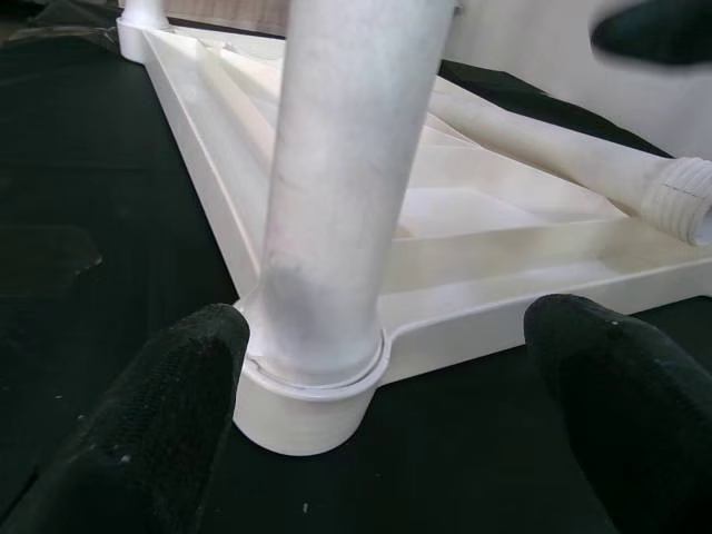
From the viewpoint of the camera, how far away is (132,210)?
247 mm

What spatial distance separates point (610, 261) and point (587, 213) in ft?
0.12

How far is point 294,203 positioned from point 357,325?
4.2cm

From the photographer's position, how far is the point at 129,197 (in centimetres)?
25.7

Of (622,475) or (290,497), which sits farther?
(290,497)

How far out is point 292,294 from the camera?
0.12 meters

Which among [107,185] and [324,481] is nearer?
[324,481]

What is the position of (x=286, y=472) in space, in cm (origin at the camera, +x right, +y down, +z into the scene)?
(-2.3, 6.7, 14.7)

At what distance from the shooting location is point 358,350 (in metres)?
0.14

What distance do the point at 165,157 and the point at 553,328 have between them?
28.2 centimetres

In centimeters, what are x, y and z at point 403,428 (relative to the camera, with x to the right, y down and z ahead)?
(1.7, 6.2, 17.3)

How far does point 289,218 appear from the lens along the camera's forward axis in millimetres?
112

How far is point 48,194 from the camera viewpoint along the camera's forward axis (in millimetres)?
241

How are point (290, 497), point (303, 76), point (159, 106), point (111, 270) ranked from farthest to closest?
1. point (159, 106)
2. point (111, 270)
3. point (290, 497)
4. point (303, 76)

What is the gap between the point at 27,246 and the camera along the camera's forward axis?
20.6 cm

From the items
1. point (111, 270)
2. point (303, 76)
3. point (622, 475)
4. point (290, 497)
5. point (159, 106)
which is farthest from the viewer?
point (159, 106)

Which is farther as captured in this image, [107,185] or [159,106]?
[159,106]

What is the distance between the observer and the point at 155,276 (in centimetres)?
21.1

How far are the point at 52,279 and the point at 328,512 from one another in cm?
15.1

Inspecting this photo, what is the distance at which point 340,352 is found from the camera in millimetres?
134

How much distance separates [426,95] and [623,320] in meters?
0.06

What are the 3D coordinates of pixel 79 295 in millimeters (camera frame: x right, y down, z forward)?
(-117, 12, 191)

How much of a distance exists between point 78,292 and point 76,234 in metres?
0.04
